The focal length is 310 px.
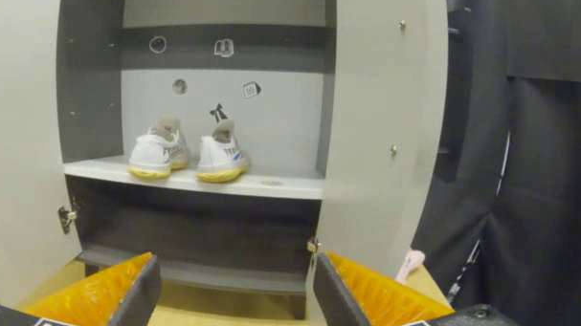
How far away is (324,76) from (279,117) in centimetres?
14.8

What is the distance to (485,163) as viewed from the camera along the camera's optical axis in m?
0.998

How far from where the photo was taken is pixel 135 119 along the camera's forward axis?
2.242 feet

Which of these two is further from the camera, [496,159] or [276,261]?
[496,159]

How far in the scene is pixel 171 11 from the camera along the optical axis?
0.600m

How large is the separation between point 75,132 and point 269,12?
1.667 ft

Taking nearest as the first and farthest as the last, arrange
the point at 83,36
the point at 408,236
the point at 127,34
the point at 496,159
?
the point at 408,236
the point at 83,36
the point at 127,34
the point at 496,159

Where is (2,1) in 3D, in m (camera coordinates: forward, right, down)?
(0.214, -0.382, -0.250)

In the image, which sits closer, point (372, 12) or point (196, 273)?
point (372, 12)

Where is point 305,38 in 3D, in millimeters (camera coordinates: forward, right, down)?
(630, 43, -311)

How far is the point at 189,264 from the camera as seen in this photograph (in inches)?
20.91

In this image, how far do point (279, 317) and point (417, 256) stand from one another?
1.491 feet

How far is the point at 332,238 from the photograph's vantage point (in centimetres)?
37.7

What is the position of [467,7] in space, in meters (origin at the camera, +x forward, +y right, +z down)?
(0.857, 0.698, -0.623)

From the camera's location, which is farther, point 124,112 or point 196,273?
point 124,112

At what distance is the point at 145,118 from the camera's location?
683 mm

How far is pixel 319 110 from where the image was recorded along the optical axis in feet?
2.246

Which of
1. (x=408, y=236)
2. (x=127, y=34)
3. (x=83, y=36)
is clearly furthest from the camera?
(x=127, y=34)

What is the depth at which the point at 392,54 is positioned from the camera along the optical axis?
0.212 meters

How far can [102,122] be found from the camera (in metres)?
0.577

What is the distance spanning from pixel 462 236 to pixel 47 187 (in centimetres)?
136.3

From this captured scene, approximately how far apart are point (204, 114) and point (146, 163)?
281 mm

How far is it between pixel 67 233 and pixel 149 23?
0.573m
